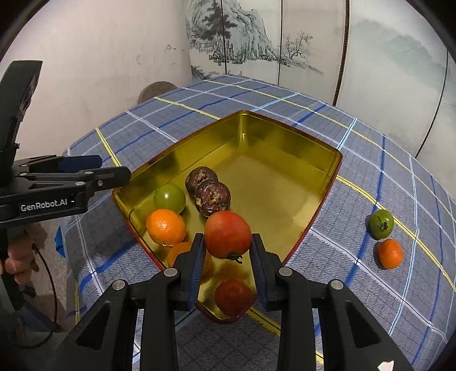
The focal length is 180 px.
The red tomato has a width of 1.2 inches.
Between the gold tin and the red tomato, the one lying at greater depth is the gold tin.
